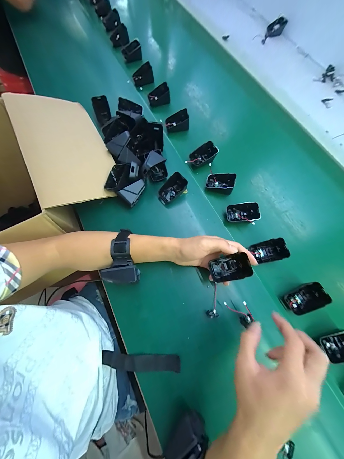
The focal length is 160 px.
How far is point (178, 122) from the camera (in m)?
0.432
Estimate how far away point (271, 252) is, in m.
0.332
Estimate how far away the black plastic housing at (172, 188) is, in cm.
38.2
